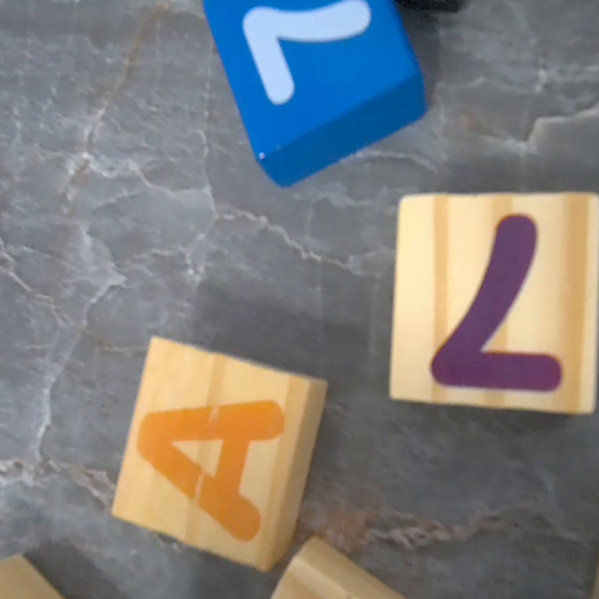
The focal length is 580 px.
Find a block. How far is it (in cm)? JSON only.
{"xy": [498, 258], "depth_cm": 8.5}
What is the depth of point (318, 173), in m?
0.11
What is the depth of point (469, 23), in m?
0.10
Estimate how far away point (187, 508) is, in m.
0.10
